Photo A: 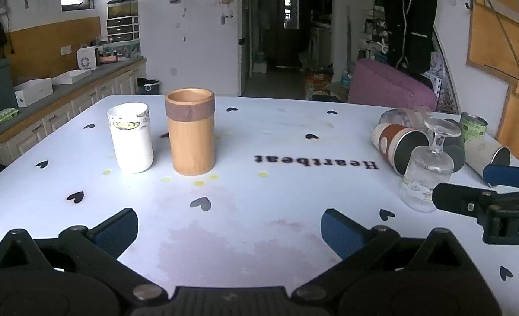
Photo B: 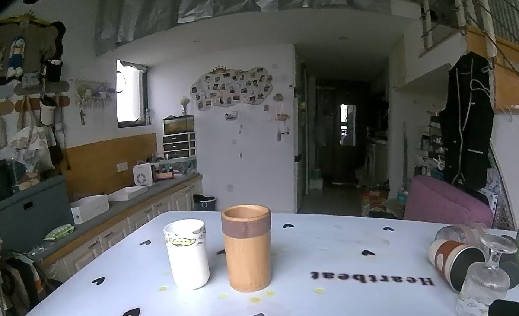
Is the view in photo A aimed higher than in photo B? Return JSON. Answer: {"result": "no"}
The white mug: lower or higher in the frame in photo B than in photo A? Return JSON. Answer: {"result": "lower"}
